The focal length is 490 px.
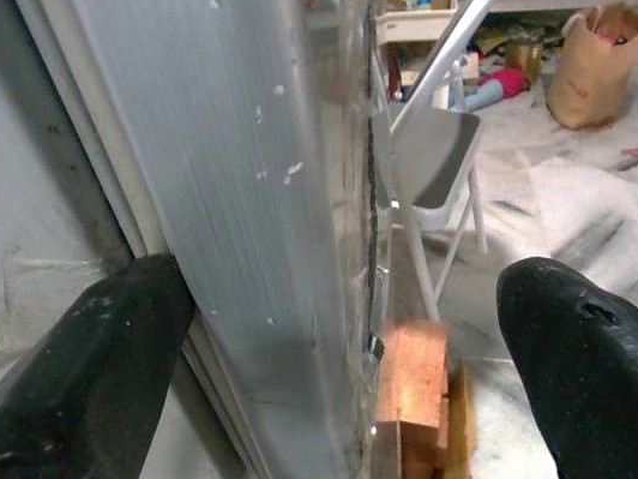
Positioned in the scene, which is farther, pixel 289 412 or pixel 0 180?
pixel 289 412

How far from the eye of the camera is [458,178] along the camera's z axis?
0.883m

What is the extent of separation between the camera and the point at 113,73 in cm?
6.6

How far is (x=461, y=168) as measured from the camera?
0.901 meters

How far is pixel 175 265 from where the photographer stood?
0.294 ft

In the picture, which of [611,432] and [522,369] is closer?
[611,432]

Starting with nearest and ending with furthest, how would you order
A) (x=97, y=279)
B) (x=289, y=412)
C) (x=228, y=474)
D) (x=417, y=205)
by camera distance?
(x=97, y=279), (x=289, y=412), (x=228, y=474), (x=417, y=205)

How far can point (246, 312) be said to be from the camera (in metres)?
0.092

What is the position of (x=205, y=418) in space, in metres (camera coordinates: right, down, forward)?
(-0.030, 0.046, 0.125)

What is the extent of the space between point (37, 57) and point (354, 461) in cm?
11.8

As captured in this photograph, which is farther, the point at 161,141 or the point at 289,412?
the point at 289,412

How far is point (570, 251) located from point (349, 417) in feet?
4.286

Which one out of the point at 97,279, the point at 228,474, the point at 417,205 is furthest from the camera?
the point at 417,205

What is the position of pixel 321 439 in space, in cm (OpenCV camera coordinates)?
(0.1, 5.1, 12.2)

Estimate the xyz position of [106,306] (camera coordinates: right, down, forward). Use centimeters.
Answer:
(-3.2, 1.0, 7.2)

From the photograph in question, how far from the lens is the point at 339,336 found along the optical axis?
0.327 ft

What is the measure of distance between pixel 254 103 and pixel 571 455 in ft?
0.234

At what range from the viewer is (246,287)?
8.7cm

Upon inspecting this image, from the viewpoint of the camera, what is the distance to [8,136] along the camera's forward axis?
2.88 inches

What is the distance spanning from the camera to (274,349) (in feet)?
0.323

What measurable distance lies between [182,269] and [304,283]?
0.86 inches

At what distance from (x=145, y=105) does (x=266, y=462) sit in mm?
106
